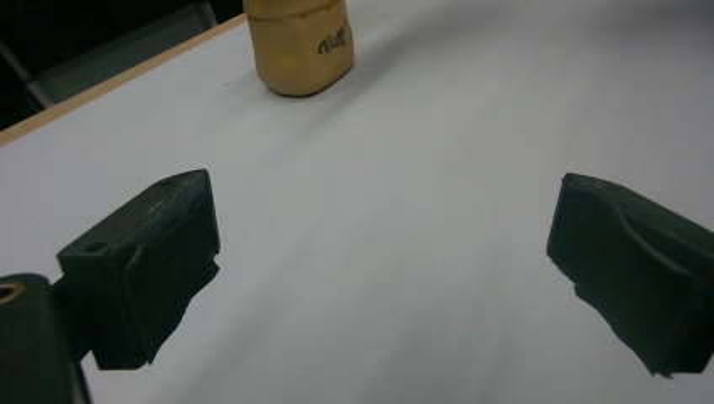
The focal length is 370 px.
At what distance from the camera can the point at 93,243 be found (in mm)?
66

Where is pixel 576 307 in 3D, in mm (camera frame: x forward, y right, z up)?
(140, 85, -40)

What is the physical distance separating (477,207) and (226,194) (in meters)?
0.14

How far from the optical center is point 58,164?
0.917ft

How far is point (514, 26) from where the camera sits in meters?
0.33

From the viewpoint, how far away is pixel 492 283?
15.3 centimetres

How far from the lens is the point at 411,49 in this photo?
327 mm

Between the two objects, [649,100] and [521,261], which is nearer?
[521,261]

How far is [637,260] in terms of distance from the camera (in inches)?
2.65

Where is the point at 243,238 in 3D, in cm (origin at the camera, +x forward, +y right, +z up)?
(19.3, -6.0, -1.9)

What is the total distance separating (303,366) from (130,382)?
71 millimetres

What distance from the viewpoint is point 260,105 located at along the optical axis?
0.974 feet

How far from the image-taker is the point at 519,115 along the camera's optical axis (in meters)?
0.23

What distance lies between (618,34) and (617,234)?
1.005 feet

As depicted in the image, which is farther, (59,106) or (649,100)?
(59,106)

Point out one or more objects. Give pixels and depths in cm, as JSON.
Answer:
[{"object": "tan cup", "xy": [300, 42], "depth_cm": 26.3}]

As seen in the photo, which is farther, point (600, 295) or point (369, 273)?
point (369, 273)

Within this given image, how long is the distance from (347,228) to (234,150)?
0.380ft
